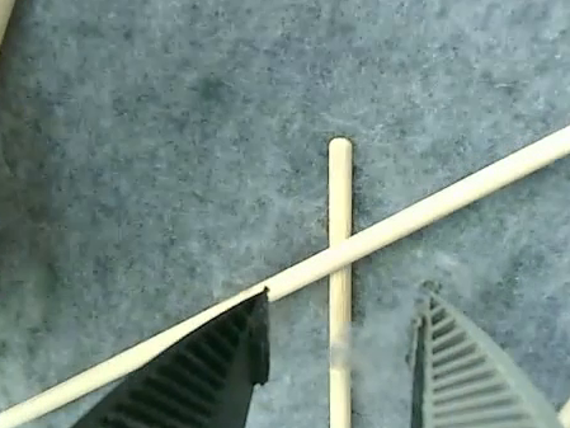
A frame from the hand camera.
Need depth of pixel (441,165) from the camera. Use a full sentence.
In camera coordinates, pixel (441,165) has a depth of 139 mm.
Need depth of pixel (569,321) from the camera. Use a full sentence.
In camera coordinates, pixel (569,321) has a depth of 144 mm.
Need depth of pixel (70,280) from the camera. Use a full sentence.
In camera coordinates, pixel (70,280) has a depth of 159 mm.
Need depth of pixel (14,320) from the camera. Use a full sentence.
In camera coordinates, pixel (14,320) has a depth of 165 mm.
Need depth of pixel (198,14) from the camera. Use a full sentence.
In camera coordinates, pixel (198,14) has a depth of 137 mm.
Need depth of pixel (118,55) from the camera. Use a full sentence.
In camera coordinates, pixel (118,55) has a depth of 143 mm.
